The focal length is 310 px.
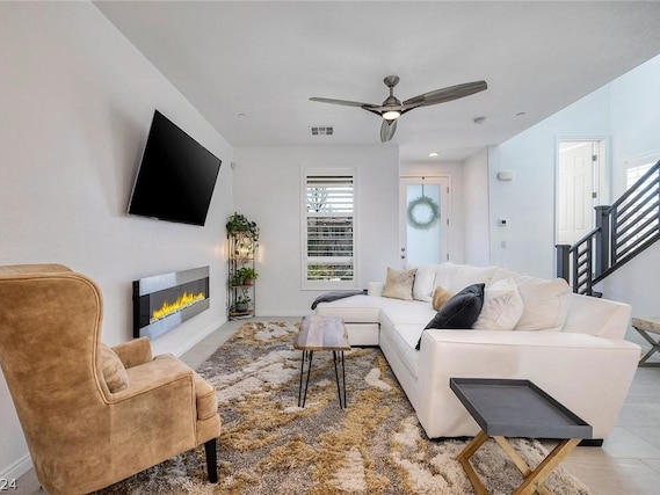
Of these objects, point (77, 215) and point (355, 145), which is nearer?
point (77, 215)

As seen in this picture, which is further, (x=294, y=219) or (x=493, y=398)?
(x=294, y=219)

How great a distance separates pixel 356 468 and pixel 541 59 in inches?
131

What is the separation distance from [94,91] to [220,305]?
3050mm

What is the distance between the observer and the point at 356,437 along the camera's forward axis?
1778 millimetres

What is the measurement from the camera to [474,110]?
145 inches

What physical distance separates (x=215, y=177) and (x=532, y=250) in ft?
16.8

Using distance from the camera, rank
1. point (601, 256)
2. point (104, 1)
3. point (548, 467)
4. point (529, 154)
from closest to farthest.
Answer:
1. point (548, 467)
2. point (104, 1)
3. point (601, 256)
4. point (529, 154)

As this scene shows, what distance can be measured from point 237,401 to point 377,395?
39.9 inches

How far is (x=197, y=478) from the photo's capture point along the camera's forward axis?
1.45 meters

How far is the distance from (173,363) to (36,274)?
0.78 m

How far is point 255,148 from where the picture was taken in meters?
4.92

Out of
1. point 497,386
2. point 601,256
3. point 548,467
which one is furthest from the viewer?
point 601,256

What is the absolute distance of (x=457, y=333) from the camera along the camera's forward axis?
5.87ft

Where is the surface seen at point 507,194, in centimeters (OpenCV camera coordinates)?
(294, -89, 526)

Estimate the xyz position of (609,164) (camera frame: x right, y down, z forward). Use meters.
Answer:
(4.61, -1.38, 5.30)

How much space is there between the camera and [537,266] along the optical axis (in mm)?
5303

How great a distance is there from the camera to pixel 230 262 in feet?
15.5

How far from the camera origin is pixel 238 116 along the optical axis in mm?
3671

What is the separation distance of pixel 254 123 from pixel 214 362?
2.88 meters

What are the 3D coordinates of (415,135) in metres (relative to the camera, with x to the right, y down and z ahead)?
(1.23, -1.63, 4.51)

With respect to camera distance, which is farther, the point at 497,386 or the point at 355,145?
the point at 355,145

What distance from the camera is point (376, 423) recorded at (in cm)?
192
